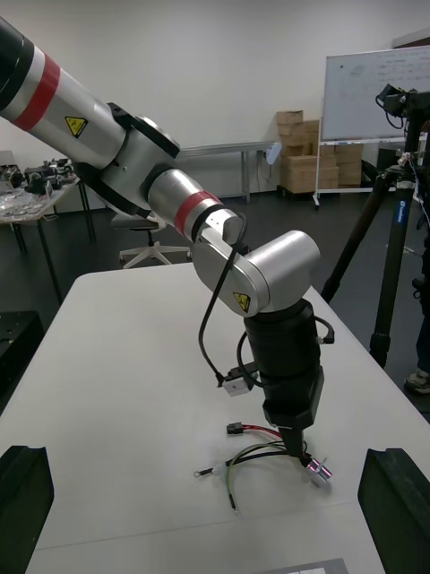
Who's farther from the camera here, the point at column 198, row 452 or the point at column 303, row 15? point at column 303, row 15
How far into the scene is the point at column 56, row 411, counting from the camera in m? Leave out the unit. 0.64
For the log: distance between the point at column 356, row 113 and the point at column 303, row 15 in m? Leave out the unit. 1.30
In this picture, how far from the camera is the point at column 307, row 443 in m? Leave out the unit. 0.55
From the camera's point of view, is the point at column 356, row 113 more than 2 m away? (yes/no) Yes
